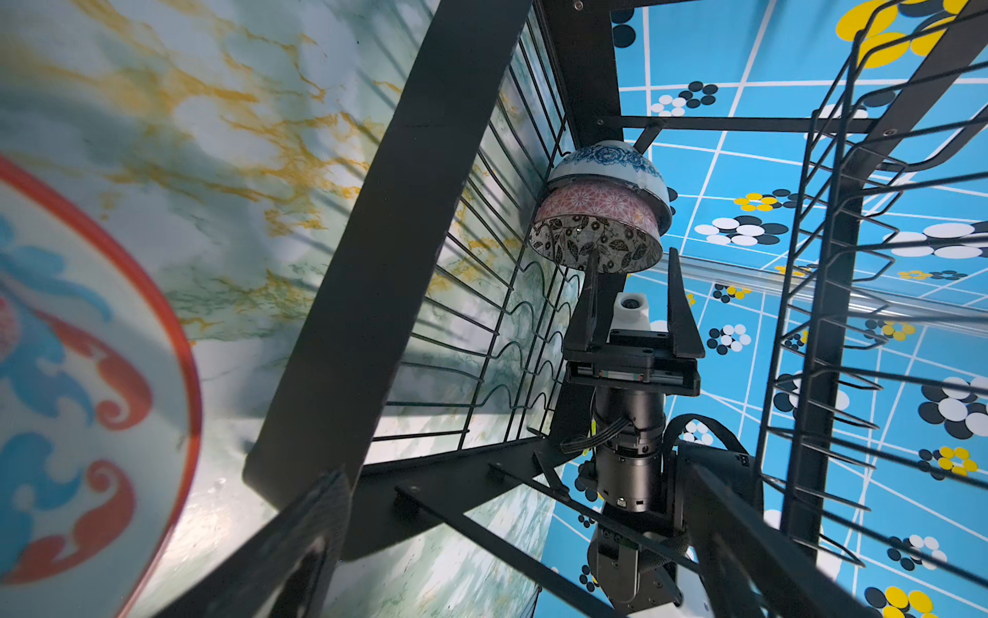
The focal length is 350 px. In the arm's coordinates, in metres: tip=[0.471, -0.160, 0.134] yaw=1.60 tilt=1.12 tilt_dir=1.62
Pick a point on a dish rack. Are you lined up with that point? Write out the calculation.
Dish rack: at (400, 214)
Spot straight below the gripper: (352, 414)
Gap right in the picture ≈ 0.044 m
Gap up in the picture ≈ 0.054 m
Picture right, in the arm's axes = (cos(yaw), sin(yaw)) = (cos(1.60), sin(1.60)) = (-0.029, 1.000)
Picture up, in the arm's axes = (-sin(yaw), cos(yaw)) = (-1.000, -0.029)
Move = gap right × picture right + gap up × picture up = 0.044 × (-0.029, 1.000) + 0.054 × (-1.000, -0.029) = (-0.055, 0.042) m
New position = tip + move = (0.471, -0.160) + (-0.055, 0.042) = (0.416, -0.118) m
Length of the move = √((-0.055)² + 0.042²) = 0.069 m
Lined up (within 0.02 m)? 0.069 ≥ 0.02, so no
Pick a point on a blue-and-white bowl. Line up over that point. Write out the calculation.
Blue-and-white bowl: at (609, 160)
Spot straight below the gripper: (352, 414)
Gap right in the picture ≈ 0.242 m
Gap up in the picture ≈ 0.055 m
Picture right, in the arm's axes = (cos(yaw), sin(yaw)) = (cos(1.60), sin(1.60)) = (-0.029, 1.000)
Picture up, in the arm's axes = (-sin(yaw), cos(yaw)) = (-1.000, -0.029)
Move = gap right × picture right + gap up × picture up = 0.242 × (-0.029, 1.000) + 0.055 × (-1.000, -0.029) = (-0.062, 0.240) m
New position = tip + move = (0.471, -0.160) + (-0.062, 0.240) = (0.409, 0.080) m
Length of the move = √((-0.062)² + 0.240²) = 0.248 m
Lined up to begin with (within 0.02 m)? 0.248 ≥ 0.02, so no
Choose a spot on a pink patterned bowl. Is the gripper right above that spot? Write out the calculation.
Pink patterned bowl: at (593, 214)
Spot straight below the gripper: (352, 414)
Gap right in the picture ≈ 0.209 m
Gap up in the picture ≈ 0.021 m
Picture right, in the arm's axes = (cos(yaw), sin(yaw)) = (cos(1.60), sin(1.60)) = (-0.029, 1.000)
Picture up, in the arm's axes = (-sin(yaw), cos(yaw)) = (-1.000, -0.029)
Move = gap right × picture right + gap up × picture up = 0.209 × (-0.029, 1.000) + 0.021 × (-1.000, -0.029) = (-0.027, 0.208) m
New position = tip + move = (0.471, -0.160) + (-0.027, 0.208) = (0.444, 0.048) m
Length of the move = √((-0.027)² + 0.208²) = 0.210 m
Lined up (within 0.02 m)? 0.210 ≥ 0.02, so no
